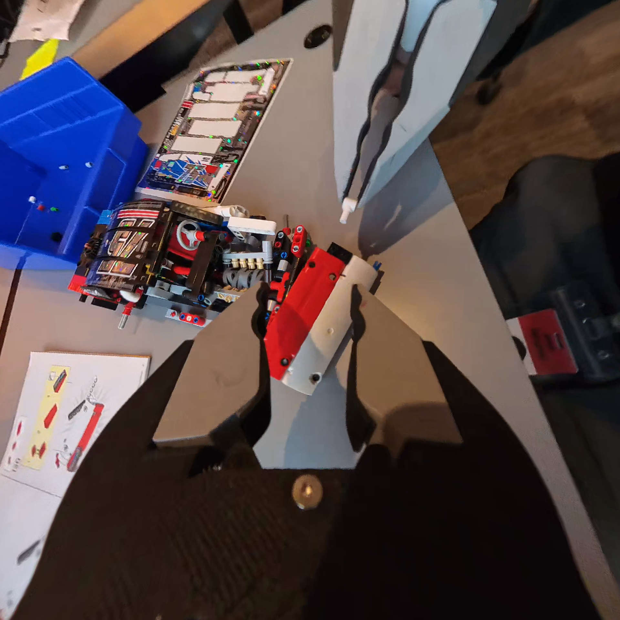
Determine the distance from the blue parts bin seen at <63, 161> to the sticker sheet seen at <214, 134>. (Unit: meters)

0.310

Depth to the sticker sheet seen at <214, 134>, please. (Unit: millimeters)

315

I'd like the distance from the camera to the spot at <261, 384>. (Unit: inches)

3.0

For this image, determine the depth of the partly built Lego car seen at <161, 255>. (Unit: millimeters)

192

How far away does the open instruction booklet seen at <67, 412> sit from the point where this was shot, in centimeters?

27.6

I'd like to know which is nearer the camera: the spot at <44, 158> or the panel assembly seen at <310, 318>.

panel assembly seen at <310, 318>

